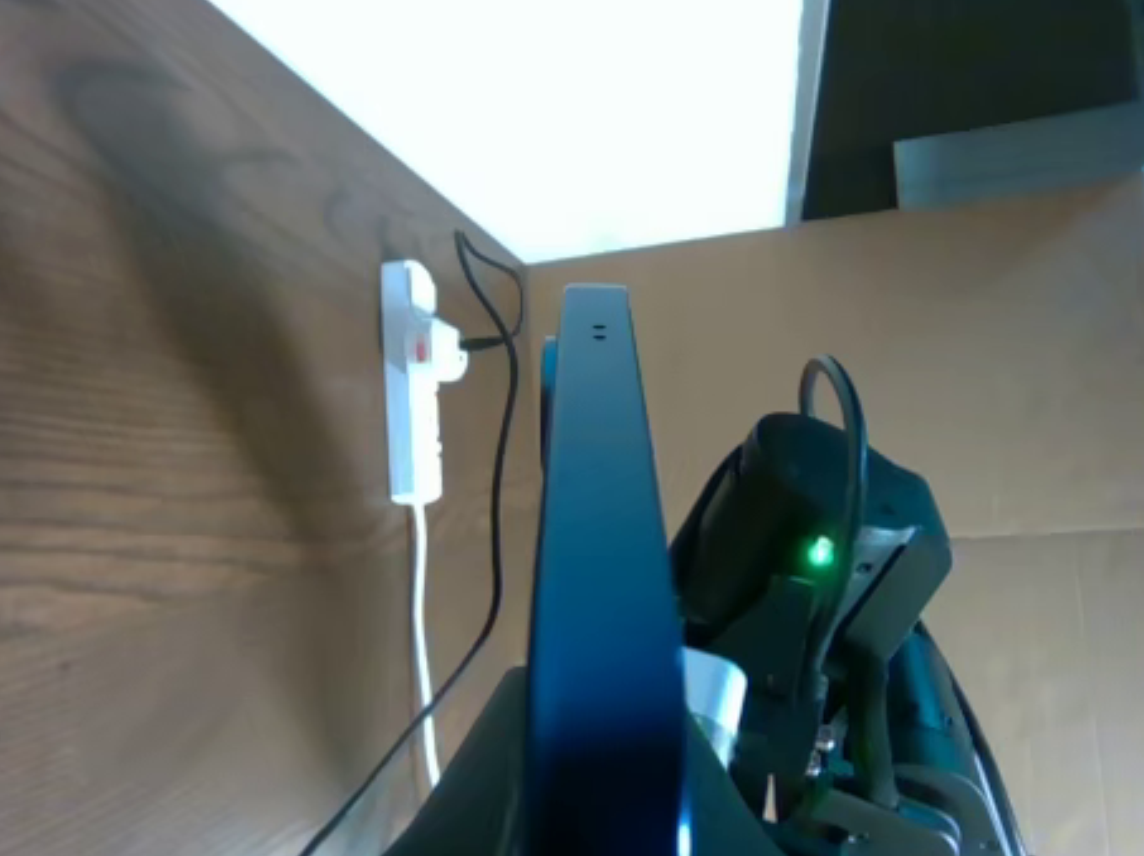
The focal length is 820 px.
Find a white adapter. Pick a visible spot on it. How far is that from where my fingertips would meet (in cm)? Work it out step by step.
Where the fingertips would meet: at (564, 715), depth: about 9.5 cm
White adapter: at (428, 362), depth: about 68.0 cm
Forward = object depth - fingertip depth = 68.0 - 9.5 = 58.5 cm
Right of the fingertips: about -11.8 cm
Down from the fingertips: about -8.6 cm
Total distance = sqrt(forward^2 + right^2 + down^2) = sqrt(58.5^2 + (-11.8)^2 + (-8.6)^2) = 60.3 cm
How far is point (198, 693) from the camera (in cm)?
43.7
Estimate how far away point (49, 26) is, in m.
0.377
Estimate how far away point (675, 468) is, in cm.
103.8
